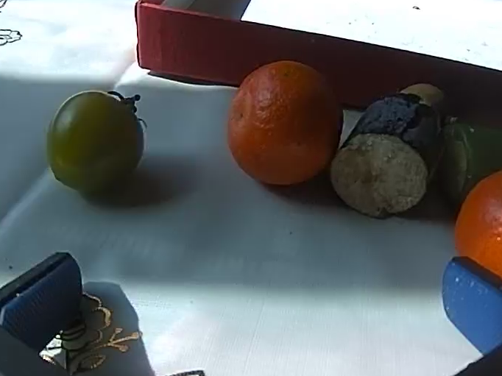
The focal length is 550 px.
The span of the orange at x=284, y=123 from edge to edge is 3.9 centimeters.
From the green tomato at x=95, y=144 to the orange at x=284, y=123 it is 6.2 centimeters.
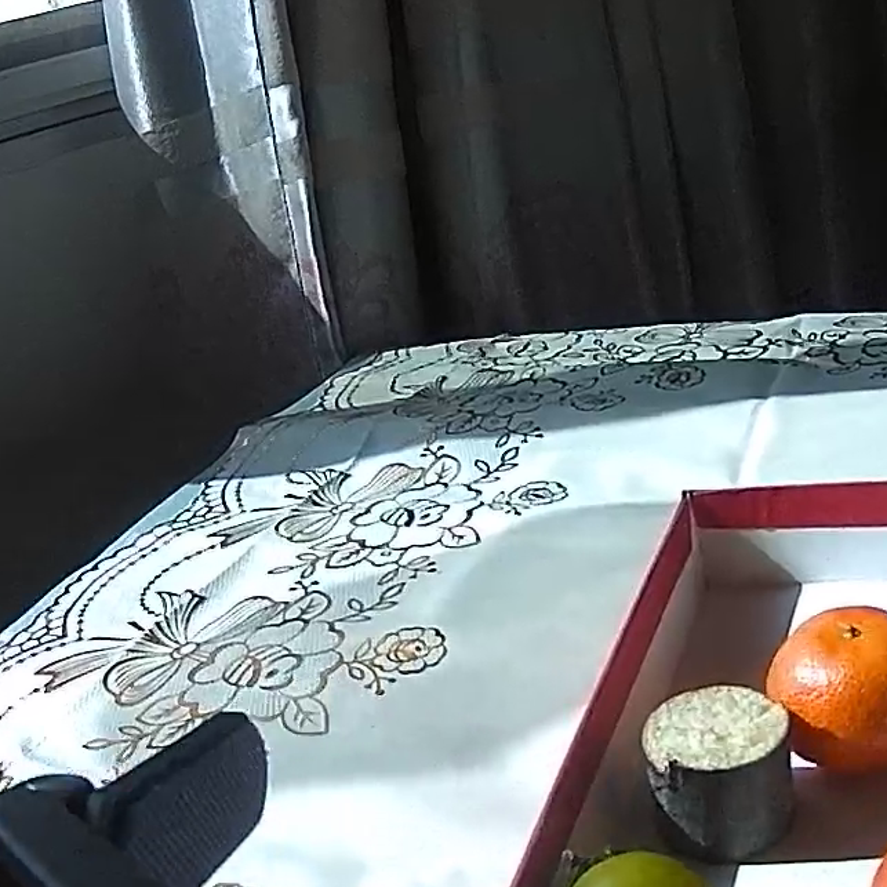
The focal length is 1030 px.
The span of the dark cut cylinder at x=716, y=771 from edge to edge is 3.2 centimeters.
